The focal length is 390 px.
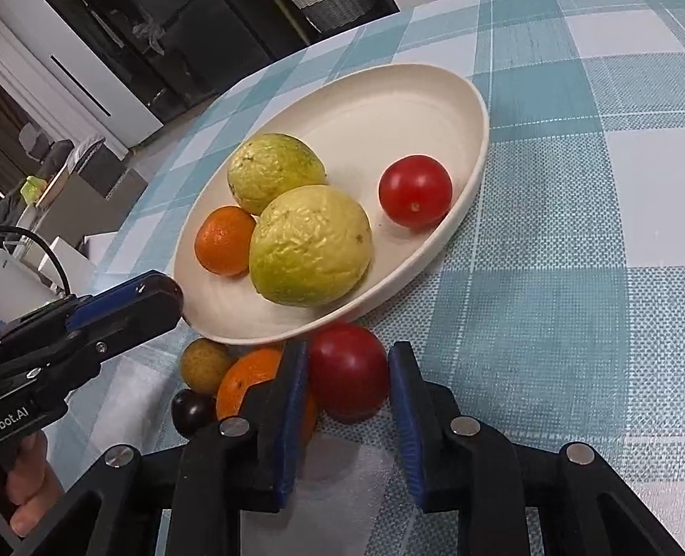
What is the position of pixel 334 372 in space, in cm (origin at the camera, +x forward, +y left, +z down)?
(11.3, 0.2, 2.8)

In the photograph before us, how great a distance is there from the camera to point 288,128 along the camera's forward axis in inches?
10.48

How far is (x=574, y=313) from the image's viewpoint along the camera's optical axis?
0.112 meters

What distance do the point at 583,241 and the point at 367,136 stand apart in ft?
0.479

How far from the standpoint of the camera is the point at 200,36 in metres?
1.719

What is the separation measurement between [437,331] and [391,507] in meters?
0.065

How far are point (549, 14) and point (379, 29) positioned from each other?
19.5 cm

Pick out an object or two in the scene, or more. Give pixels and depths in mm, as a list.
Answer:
- small yellow-brown fruit [205,364]: 162 mm
- red tomato [415,192]: 143 mm
- cream plate [411,104]: 212 mm

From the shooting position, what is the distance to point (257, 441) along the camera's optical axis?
78mm

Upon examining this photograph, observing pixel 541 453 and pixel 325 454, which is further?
pixel 325 454

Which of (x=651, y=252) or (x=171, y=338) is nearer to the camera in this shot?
(x=651, y=252)

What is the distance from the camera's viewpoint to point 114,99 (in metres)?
2.456

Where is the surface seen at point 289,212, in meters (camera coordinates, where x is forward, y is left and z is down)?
(0.139, 0.019, -0.024)

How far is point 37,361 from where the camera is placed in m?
0.113

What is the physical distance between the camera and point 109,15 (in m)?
1.723

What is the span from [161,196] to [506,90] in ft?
1.225

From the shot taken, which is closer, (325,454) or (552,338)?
(552,338)

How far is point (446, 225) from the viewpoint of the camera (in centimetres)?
12.5
